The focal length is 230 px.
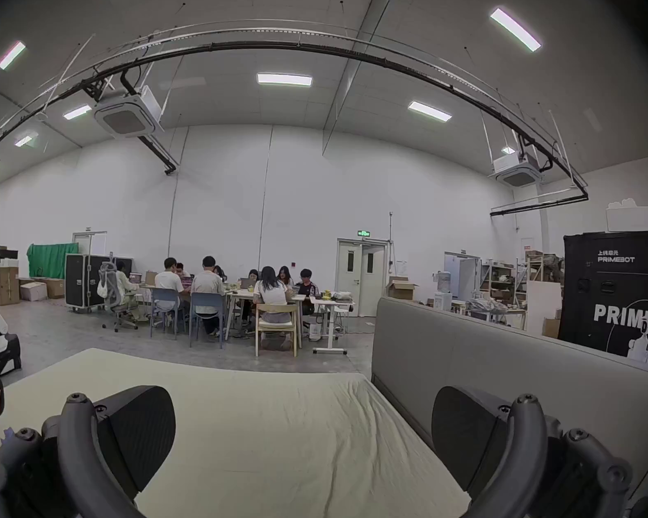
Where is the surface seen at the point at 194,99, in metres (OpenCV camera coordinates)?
(-3.158, -4.215, 4.484)

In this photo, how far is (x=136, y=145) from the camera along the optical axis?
5.183 meters

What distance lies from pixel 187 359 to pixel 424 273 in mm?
6700

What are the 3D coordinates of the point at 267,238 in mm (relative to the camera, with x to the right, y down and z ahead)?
(-1461, -549, 5908)

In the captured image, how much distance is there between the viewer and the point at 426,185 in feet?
23.326

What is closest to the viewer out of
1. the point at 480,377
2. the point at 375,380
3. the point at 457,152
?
the point at 480,377

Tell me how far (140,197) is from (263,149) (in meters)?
3.856

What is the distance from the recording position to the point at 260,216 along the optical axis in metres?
5.909

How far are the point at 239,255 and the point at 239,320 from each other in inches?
79.77

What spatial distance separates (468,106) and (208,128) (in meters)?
7.173

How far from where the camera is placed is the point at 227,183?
577.0 cm

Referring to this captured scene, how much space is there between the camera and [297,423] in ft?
2.595

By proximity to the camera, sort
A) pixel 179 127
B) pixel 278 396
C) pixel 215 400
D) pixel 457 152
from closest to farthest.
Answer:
1. pixel 215 400
2. pixel 278 396
3. pixel 179 127
4. pixel 457 152

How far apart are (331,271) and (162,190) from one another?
210.03 inches

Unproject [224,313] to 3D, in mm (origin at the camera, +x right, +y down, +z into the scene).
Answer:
(-1543, 833, 3334)

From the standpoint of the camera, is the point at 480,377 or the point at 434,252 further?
the point at 434,252

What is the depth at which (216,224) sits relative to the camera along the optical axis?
222.29 inches

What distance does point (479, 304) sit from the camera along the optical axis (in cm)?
333.1

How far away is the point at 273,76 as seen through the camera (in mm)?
4115

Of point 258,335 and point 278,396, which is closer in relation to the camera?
point 278,396

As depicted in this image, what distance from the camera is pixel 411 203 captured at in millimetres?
6924

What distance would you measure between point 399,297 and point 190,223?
5889 mm

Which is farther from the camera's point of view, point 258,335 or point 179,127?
point 179,127
